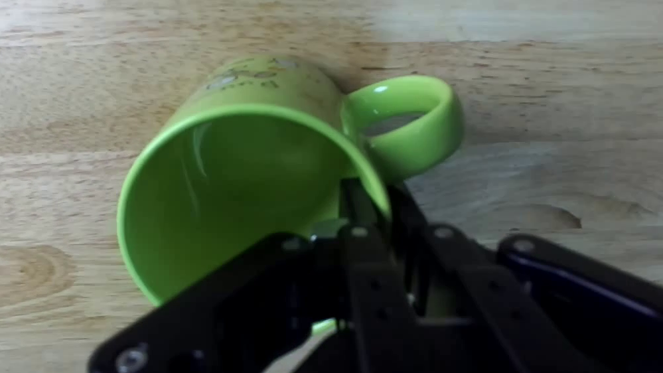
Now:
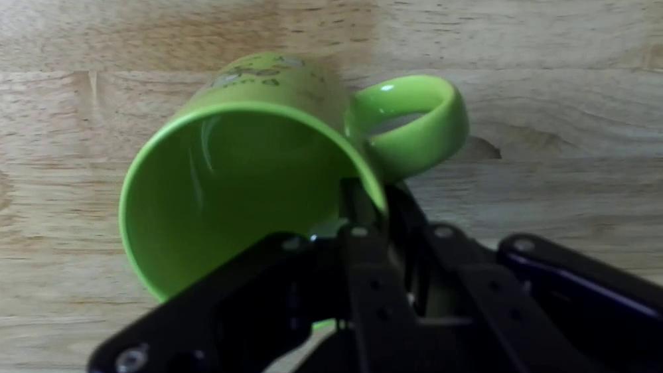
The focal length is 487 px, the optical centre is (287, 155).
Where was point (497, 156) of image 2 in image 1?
[577, 225]
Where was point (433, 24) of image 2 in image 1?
[519, 97]
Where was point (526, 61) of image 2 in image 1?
[612, 132]
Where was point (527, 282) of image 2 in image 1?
on the gripper
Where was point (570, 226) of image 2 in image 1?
hidden
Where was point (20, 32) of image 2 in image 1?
[88, 112]
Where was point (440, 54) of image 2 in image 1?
[525, 127]
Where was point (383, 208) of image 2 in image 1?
on the gripper
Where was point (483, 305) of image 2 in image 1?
on the gripper
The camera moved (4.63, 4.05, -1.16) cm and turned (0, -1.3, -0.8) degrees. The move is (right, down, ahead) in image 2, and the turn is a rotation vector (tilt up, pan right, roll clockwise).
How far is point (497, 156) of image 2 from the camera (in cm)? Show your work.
Match in image 1: (577, 225)
Lens distortion: small
With the camera's turn undone = (577, 225) rotated by (0, 1.3, 0.8) degrees = (591, 230)
Shift in x = 591 − 497 = 94 px
Pixels from centre = 591 − 287 = 304 px
Depth = (focal length × move right − pixels from centre × move ahead) / shift = (487 × 4.63 − 304 × (-1.16)) / 94 = (2254.81 − (-352.64)) / 94 = 2607.45 / 94 = 27.7 cm
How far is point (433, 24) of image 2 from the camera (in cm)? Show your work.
Match in image 1: (519, 97)
Lens distortion: small
With the camera's turn undone = (519, 97) rotated by (0, 1.3, 0.8) degrees = (534, 100)
Shift in x = 534 − 433 = 101 px
Pixels from centre = 534 − 287 = 247 px
Depth = (focal length × move right − pixels from centre × move ahead) / shift = (487 × 4.63 − 247 × (-1.16)) / 101 = (2254.81 − (-286.52)) / 101 = 2541.33 / 101 = 25.2 cm
